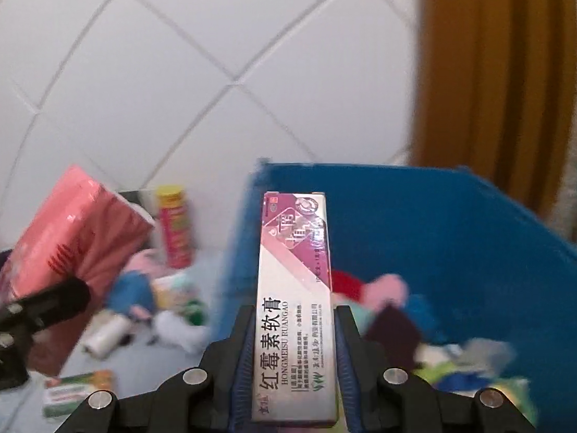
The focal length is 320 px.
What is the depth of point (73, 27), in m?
0.574
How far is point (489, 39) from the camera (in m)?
0.527
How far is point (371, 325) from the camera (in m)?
0.381
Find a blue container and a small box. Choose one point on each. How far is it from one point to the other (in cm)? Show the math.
Blue container: pixel (497, 275), depth ≈ 43.8 cm
Small box: pixel (294, 367), depth ≈ 11.5 cm
Offset across the image ≈ 32.4 cm
Depth offset = 43.8 - 11.5 = 32.3 cm
Distance = sqrt(offset across the image^2 + depth offset^2) = sqrt(32.4^2 + 32.3^2) = 45.7 cm
